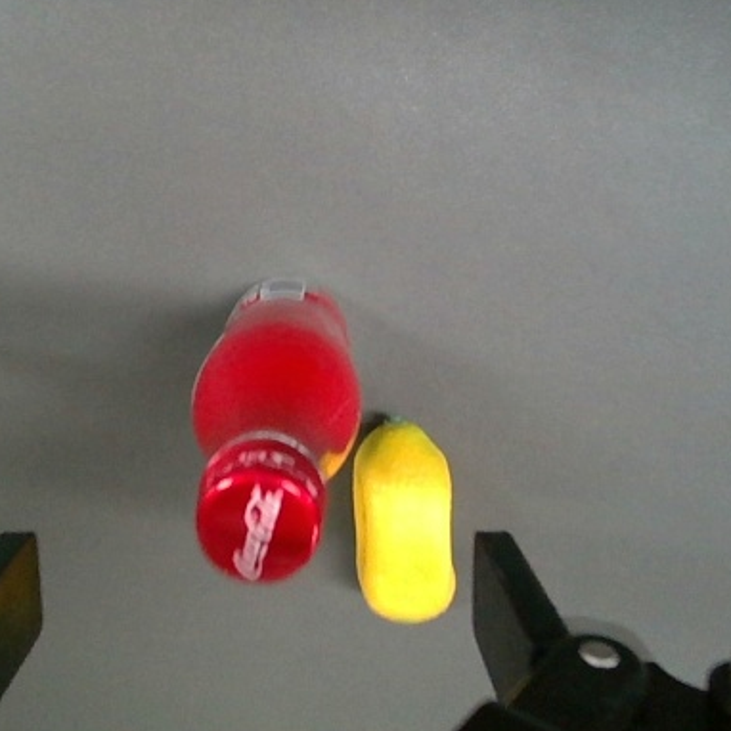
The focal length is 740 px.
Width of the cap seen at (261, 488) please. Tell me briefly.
The cap seen at (261, 488) measures 2.5 centimeters across.

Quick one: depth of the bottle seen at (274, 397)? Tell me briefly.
In this image, the depth of the bottle seen at (274, 397) is roughly 18.0 centimeters.

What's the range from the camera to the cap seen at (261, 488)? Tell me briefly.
The estimated depth of the cap seen at (261, 488) from the camera is 14.4 centimeters.

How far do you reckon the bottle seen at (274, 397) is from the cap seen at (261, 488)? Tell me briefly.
Straight-line distance, the bottle seen at (274, 397) to the cap seen at (261, 488): 3.8 centimeters.

